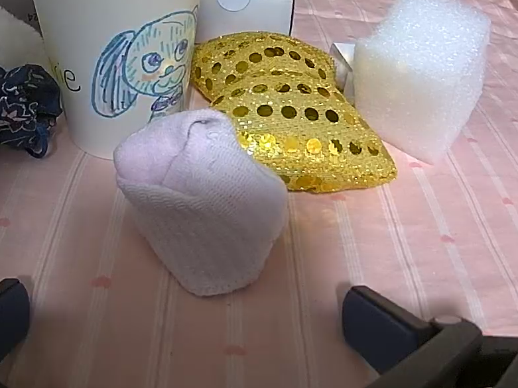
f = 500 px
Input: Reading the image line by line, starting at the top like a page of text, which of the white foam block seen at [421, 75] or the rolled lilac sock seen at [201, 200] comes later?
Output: the rolled lilac sock
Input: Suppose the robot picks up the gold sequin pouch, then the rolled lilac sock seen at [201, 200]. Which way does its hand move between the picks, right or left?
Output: left
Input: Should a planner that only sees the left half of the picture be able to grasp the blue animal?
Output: yes
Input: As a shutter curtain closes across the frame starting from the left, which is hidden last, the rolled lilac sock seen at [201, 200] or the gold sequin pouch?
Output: the gold sequin pouch
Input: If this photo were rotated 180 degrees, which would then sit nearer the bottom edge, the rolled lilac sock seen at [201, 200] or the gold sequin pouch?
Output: the gold sequin pouch
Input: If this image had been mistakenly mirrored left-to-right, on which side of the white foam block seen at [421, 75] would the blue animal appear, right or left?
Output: right
